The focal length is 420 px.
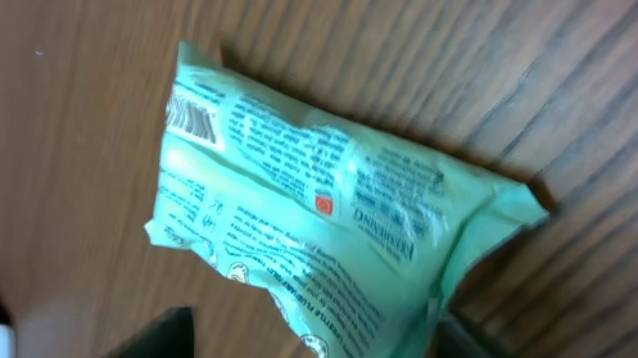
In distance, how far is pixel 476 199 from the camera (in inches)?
4.16

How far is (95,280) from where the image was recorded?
0.265m

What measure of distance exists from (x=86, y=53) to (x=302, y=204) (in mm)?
191

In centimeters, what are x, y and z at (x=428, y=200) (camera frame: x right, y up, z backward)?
(2.8, -0.6, -10.7)

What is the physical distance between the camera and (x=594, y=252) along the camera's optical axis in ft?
0.337

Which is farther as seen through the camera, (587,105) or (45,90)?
(45,90)

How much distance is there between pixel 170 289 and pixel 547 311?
0.575 ft

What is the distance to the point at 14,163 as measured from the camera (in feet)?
1.060

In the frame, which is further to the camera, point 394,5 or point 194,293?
point 194,293

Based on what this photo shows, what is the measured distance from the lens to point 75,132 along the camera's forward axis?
256mm

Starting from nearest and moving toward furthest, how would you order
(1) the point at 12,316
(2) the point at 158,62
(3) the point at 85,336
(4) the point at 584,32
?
(4) the point at 584,32 → (2) the point at 158,62 → (3) the point at 85,336 → (1) the point at 12,316

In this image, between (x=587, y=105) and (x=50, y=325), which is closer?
(x=587, y=105)

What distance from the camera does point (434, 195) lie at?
0.107 meters

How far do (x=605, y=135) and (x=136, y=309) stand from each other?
24.0cm

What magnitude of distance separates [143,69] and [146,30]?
19 millimetres

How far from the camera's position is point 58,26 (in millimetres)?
252

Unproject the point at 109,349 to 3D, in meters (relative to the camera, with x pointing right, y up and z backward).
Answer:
(-0.136, -0.111, -0.266)

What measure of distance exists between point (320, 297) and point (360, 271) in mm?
13

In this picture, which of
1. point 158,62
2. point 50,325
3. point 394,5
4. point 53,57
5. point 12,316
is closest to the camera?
point 394,5

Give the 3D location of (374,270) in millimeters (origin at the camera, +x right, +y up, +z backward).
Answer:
(15, -24, -111)

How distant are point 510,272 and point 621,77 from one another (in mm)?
56

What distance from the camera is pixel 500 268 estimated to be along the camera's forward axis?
11.7cm

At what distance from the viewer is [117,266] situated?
0.809 ft
